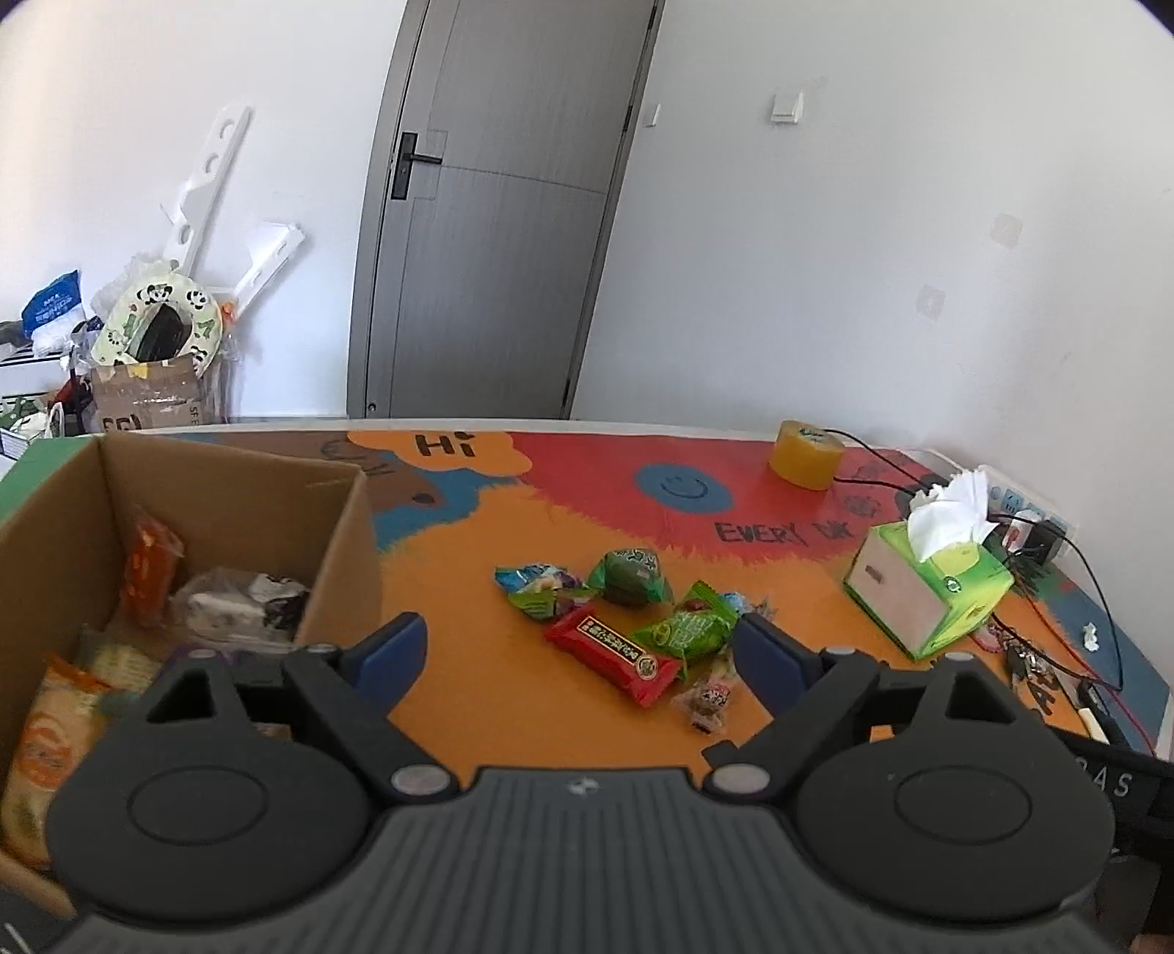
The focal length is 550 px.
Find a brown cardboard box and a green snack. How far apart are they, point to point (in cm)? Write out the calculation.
Brown cardboard box: at (238, 508), depth ≈ 21.7 cm
Green snack: at (629, 577), depth ≈ 31.4 cm
Difference across the image ≈ 19.1 cm
Depth difference = 31.4 - 21.7 = 9.7 cm
Distance = √(difference across the image² + depth difference²) = √(19.1² + 9.7²) = 21.4 cm
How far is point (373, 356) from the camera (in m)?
1.743
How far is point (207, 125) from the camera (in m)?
1.092
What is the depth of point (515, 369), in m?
1.982
